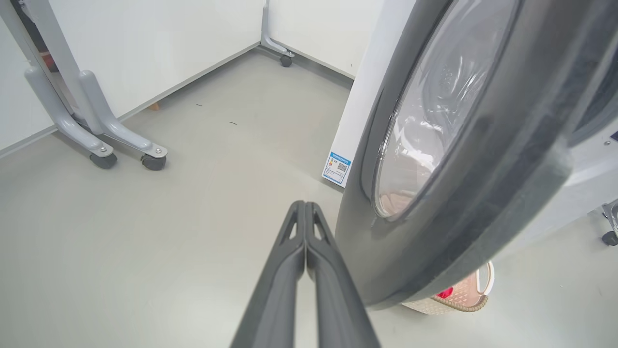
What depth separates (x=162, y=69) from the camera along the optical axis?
0.773 meters

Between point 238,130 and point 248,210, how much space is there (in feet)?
1.173

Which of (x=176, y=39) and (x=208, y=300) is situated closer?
(x=208, y=300)

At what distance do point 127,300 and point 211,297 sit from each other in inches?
6.55

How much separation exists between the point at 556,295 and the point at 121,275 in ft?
3.950

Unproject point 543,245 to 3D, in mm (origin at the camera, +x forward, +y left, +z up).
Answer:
(813, -835, -214)

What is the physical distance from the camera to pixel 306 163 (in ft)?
2.754

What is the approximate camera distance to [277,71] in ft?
4.000

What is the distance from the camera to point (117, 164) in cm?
67.6

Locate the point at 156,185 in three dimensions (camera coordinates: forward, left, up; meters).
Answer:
(0.657, 0.437, 0.002)

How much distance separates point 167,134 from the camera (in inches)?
31.23

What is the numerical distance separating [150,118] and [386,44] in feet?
2.663

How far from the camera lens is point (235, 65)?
1176 millimetres

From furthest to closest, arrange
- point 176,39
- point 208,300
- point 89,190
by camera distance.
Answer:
point 176,39, point 89,190, point 208,300

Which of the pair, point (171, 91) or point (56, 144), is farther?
point (171, 91)

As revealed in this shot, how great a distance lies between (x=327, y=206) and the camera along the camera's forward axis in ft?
2.398

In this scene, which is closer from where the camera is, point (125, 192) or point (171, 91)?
point (125, 192)

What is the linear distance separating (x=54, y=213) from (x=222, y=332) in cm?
50.6

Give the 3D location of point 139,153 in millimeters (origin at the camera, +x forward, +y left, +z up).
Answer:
(715, 531, 100)

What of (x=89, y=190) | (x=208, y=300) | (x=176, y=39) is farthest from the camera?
(x=176, y=39)

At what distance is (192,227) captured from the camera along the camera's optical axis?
602 millimetres

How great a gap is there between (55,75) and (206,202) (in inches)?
21.00

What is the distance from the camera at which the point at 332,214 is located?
70.7cm
